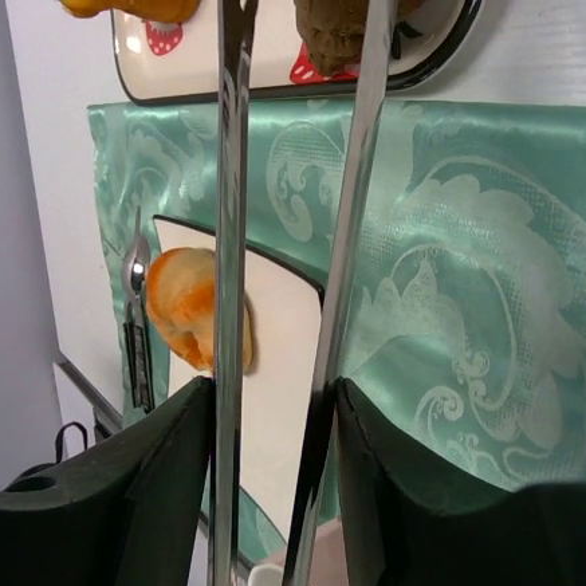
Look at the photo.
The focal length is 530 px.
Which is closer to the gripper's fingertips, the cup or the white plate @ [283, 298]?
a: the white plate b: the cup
b
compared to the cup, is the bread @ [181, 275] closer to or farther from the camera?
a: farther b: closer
a
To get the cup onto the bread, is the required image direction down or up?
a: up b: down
a
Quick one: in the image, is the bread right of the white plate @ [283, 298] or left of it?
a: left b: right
a
